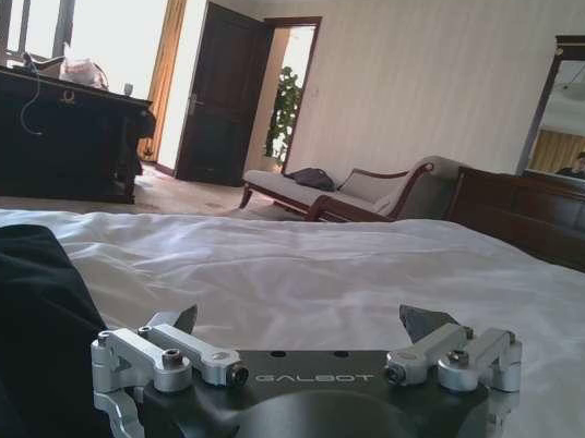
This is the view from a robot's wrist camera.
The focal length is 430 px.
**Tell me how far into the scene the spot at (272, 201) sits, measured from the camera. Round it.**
Approx. 455 cm

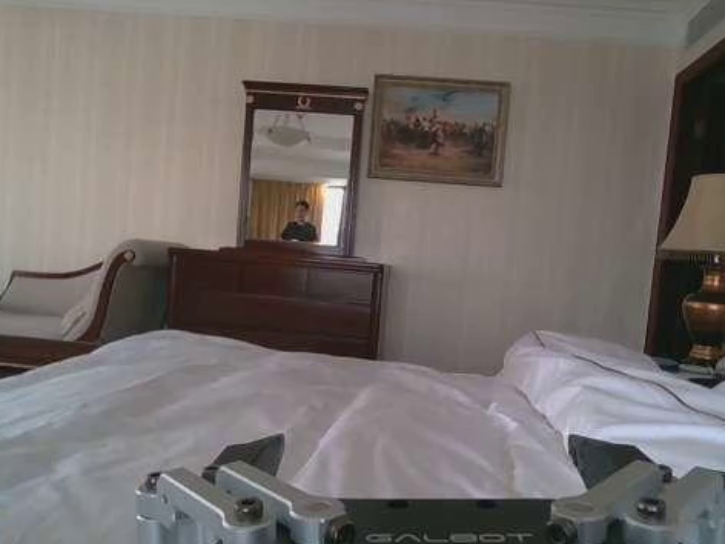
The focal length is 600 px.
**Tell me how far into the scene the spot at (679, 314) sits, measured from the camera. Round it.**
Approx. 327 cm

